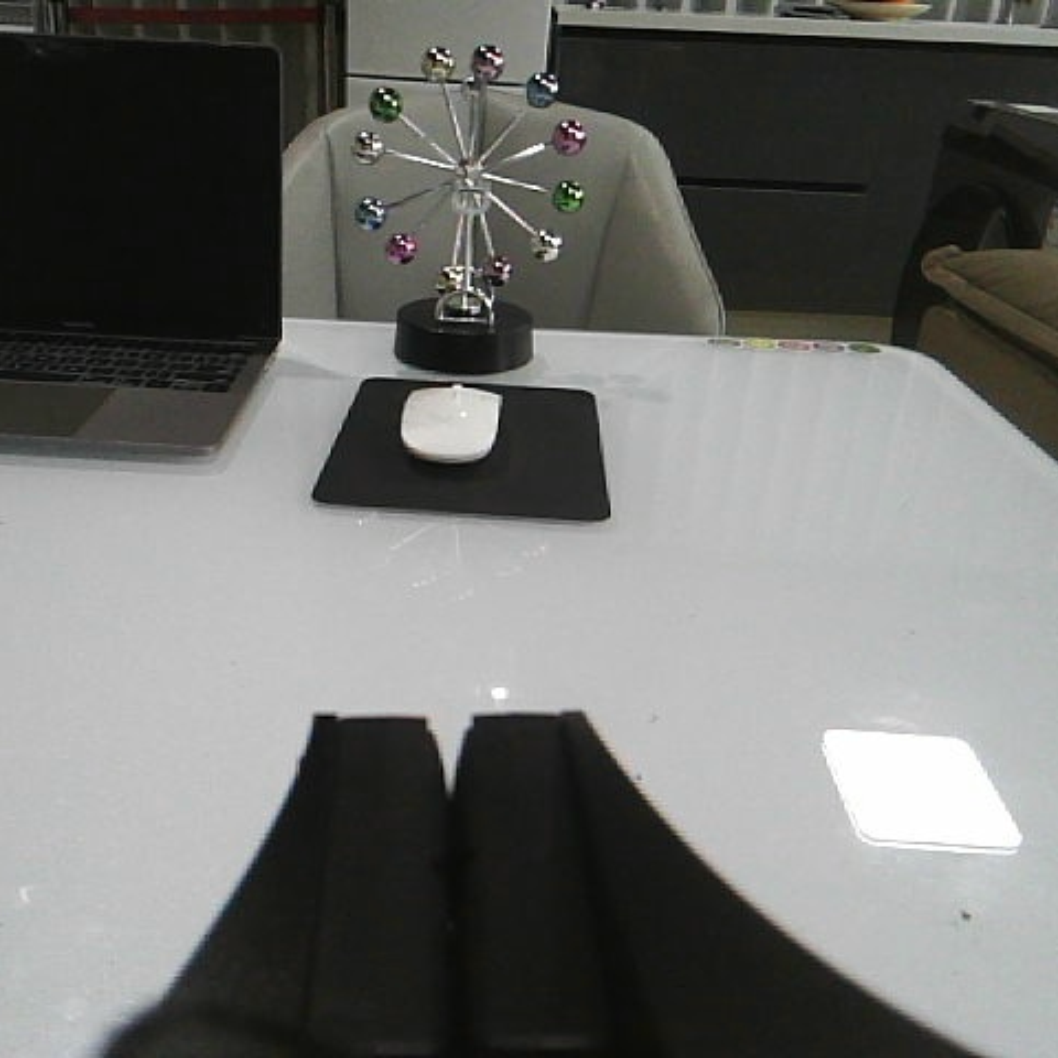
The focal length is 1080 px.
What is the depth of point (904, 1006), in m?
0.303
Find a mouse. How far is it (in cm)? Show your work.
Location: (450, 426)
Edges: (401, 417), (497, 429)
Span in pixels = √((497 - 401)² + (429 - 417)²) = 97 px
Actual span ≈ 5.7 cm
Distance from the camera = focal length × actual span / span in pixels = 1080 × 5.7 / 97 = 63.5 cm
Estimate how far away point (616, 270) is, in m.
0.949
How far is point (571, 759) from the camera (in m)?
0.106
